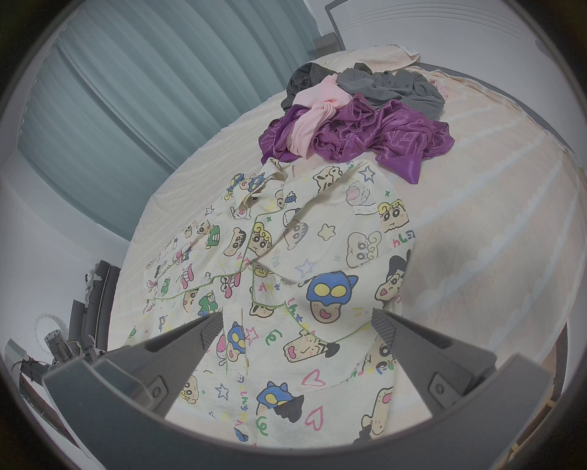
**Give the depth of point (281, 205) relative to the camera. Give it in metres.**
0.237 m.

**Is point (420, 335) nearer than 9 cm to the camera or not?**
Yes.

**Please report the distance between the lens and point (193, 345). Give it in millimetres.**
56 mm.

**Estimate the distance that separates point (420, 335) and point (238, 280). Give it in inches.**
8.3 in.

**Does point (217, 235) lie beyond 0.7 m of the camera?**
No.

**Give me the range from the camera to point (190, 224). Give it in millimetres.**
358 mm.

